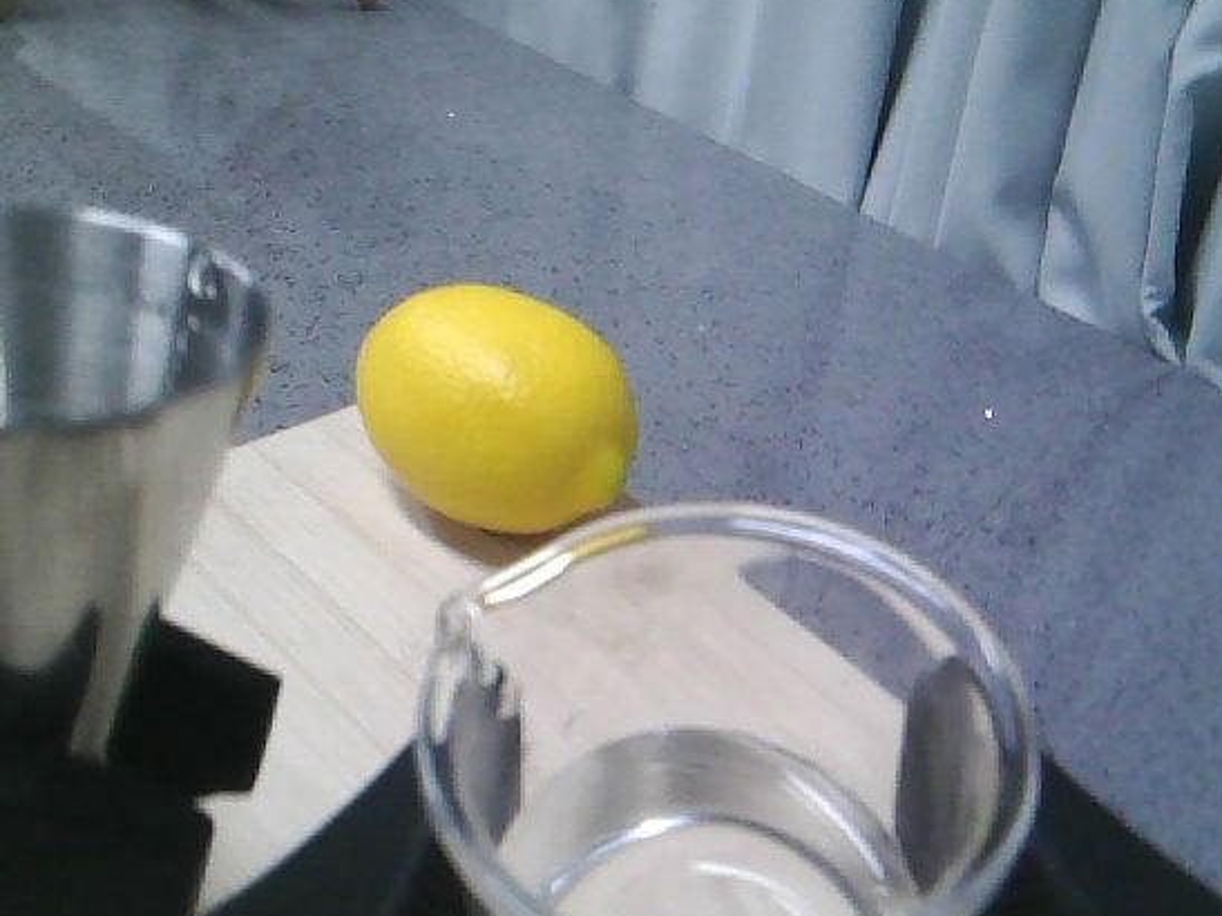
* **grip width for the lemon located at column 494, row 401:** 80mm
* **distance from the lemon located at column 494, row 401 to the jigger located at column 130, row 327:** 151mm
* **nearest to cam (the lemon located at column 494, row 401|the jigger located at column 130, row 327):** the jigger
